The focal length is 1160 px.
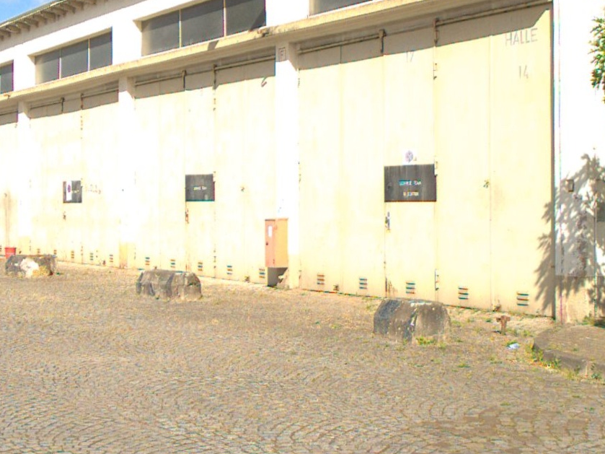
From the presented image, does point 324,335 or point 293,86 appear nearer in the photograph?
point 324,335

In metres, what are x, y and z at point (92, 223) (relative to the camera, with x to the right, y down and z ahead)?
(-4.60, -0.08, 25.27)

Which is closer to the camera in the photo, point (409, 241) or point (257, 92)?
point (409, 241)

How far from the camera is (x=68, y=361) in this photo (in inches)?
440

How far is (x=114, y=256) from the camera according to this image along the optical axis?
2430 centimetres

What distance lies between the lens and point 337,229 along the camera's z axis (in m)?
17.6

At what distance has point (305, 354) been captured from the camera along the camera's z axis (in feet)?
38.3

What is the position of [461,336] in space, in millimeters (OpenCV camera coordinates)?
(1672, 1107, 12544)

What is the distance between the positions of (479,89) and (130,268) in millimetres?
10424

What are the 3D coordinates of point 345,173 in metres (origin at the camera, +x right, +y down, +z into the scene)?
(0.63, -0.76, 17.38)

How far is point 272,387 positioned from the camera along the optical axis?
9.96 meters

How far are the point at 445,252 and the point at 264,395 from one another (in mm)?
6618

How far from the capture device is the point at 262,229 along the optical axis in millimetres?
19373

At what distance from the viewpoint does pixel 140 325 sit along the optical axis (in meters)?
14.0

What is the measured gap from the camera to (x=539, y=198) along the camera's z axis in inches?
556

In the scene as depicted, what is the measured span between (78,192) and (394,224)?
11.4 m

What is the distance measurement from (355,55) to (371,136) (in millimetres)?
1204

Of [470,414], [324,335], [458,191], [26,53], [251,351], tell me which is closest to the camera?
[470,414]

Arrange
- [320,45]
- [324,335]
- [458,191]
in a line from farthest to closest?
[320,45]
[458,191]
[324,335]

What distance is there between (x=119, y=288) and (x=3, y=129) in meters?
12.1

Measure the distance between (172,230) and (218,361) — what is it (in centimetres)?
1113

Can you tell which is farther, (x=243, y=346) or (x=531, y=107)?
(x=531, y=107)

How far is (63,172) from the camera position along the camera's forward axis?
26.6 metres
